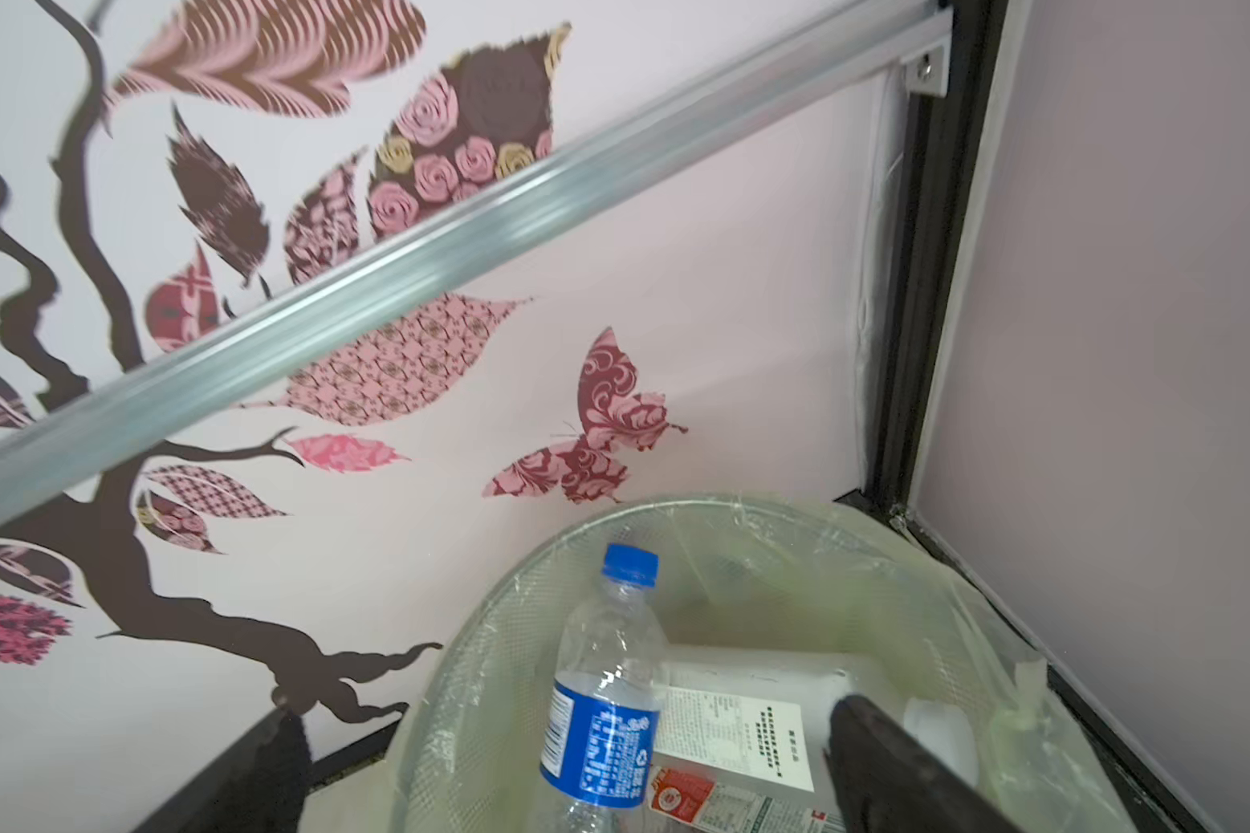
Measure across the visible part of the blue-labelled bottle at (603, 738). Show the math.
Actual size ≈ 5.4 cm
Opposite edges: (547, 728), (652, 747)
Apparent size = √((652 - 547)² + (747 - 728)²) = 107 px
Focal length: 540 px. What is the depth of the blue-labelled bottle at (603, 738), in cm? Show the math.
Distance = focal length · actual size / apparent size = 540 · 5.4 / 107 = 27.3 cm
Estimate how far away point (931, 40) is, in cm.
28.6
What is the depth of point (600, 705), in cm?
27.5
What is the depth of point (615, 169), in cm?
28.1
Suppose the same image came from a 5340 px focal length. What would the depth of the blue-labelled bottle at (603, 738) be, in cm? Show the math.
Distance = focal length · actual size / apparent size = 5340 · 5.4 / 107 = 269.5 cm
